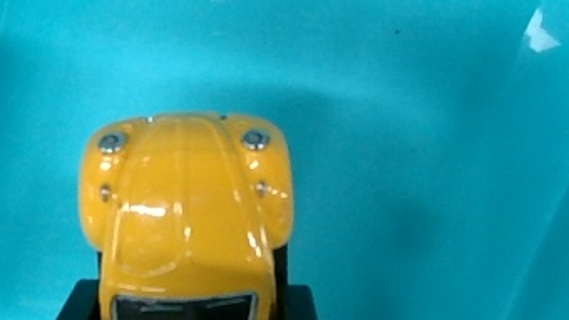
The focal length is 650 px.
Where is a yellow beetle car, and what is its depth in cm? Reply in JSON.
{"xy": [184, 195], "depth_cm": 13.4}
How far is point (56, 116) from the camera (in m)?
0.242
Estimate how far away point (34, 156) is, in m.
0.245
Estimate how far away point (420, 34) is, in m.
0.234
